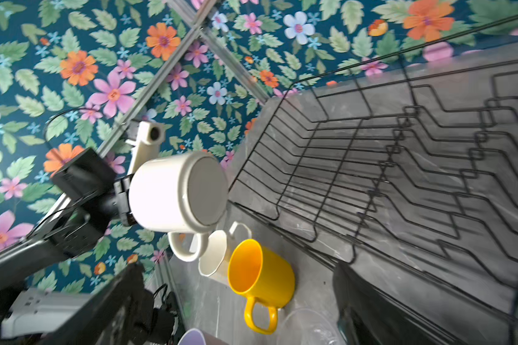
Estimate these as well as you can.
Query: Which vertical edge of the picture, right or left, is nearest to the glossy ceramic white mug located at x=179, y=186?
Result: left
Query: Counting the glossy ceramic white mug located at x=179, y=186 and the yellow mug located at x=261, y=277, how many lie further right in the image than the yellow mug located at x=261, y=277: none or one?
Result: none
